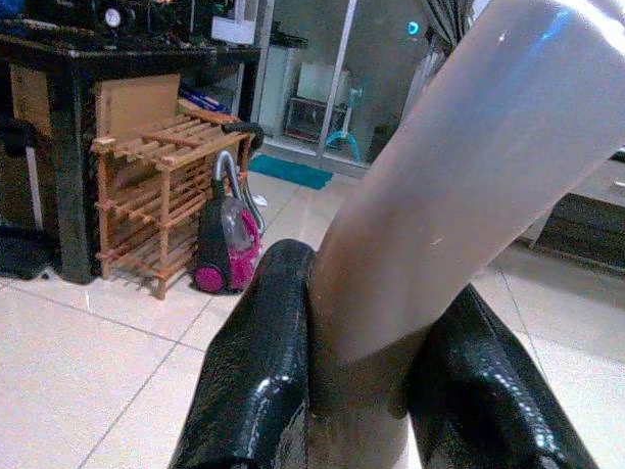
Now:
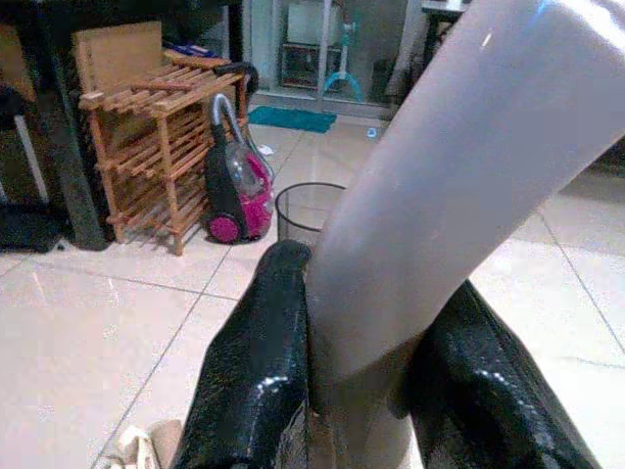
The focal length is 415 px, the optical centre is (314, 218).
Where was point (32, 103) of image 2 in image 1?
[45, 139]
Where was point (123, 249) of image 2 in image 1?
[106, 286]
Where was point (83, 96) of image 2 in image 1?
[96, 140]
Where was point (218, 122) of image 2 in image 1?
[219, 177]
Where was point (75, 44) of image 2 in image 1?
[97, 92]
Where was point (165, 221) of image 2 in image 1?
[153, 264]
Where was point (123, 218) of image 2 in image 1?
[112, 255]
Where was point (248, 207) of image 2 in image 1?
[235, 262]
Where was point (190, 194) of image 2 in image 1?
[181, 238]
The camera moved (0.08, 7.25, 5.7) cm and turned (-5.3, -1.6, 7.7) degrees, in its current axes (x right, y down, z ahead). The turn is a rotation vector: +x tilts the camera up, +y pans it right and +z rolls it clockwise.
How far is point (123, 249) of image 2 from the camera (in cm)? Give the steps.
In image 1: (106, 286)
Lens distortion: small
Without the rotation = (106, 286) rotated by (5.3, 1.6, -7.7) degrees = (131, 272)
Parallax in y = 272 - 249 = 23 px
Pixels from centre = 272 - 218 = 54 px
Depth = (focal length * move down - pixels from centre * move ahead) / parallax = (415 * 7.25 - 54 * 5.7) / 23 = (3008.75 - 307.8) / 23 = 2700.95 / 23 = 117.4 cm
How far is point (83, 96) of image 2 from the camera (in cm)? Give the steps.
In image 1: (96, 140)
Lens distortion: small
Without the rotation = (96, 140) rotated by (5.3, 1.6, -7.7) degrees = (96, 131)
Parallax in y = 131 - 96 = 35 px
Pixels from centre = 131 - 218 = -87 px
Depth = (focal length * move down - pixels from centre * move ahead) / parallax = (415 * 7.25 - (-87) * 5.7) / 35 = (3008.75 - (-495.9)) / 35 = 3504.65 / 35 = 100.1 cm
